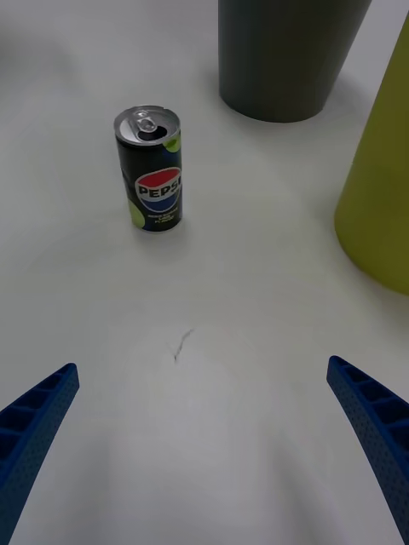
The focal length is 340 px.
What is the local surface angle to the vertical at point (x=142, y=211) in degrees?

about 1°

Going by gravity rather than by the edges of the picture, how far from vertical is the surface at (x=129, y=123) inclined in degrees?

about 85°

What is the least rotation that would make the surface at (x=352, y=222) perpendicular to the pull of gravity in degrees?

about 84°

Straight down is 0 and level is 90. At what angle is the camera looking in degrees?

about 35°

